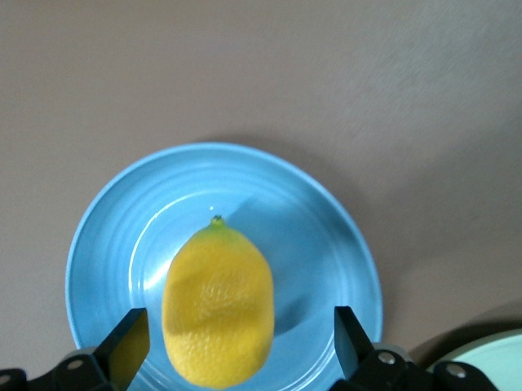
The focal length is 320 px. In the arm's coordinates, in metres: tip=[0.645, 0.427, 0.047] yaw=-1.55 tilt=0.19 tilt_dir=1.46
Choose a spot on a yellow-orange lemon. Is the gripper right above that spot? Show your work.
Yellow-orange lemon: at (218, 305)
Where the gripper would land: (242, 311)
Gap right in the image ≈ -0.005 m
Gap up in the image ≈ 0.013 m
Image right, in the arm's axes = (cos(yaw), sin(yaw)) = (cos(-1.55), sin(-1.55)) = (0.021, -1.000)
Image up, in the arm's axes = (-sin(yaw), cos(yaw)) = (1.000, 0.021)
Move = gap right × image right + gap up × image up = -0.005 × (0.021, -1.000) + 0.013 × (1.000, 0.021) = (0.013, 0.005) m
Goal = tip + move = (0.645, 0.427) + (0.013, 0.005) = (0.658, 0.432) m
Distance to move = √(0.013² + 0.005²) = 0.014 m
Lined up (within 0.02 m)? 0.014 < 0.02, so yes
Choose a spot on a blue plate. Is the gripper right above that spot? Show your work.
Blue plate: at (327, 261)
Where the gripper would land: (242, 311)
Gap right in the image ≈ 0.044 m
Gap up in the image ≈ 0.018 m
Image right, in the arm's axes = (cos(yaw), sin(yaw)) = (cos(-1.55), sin(-1.55)) = (0.021, -1.000)
Image up, in the arm's axes = (-sin(yaw), cos(yaw)) = (1.000, 0.021)
Move = gap right × image right + gap up × image up = 0.044 × (0.021, -1.000) + 0.018 × (1.000, 0.021) = (0.019, -0.044) m
Goal = tip + move = (0.645, 0.427) + (0.019, -0.044) = (0.664, 0.383) m
Distance to move = √(0.019² + (-0.044)²) = 0.048 m
Lined up (within 0.02 m)? 0.048 ≥ 0.02, so no
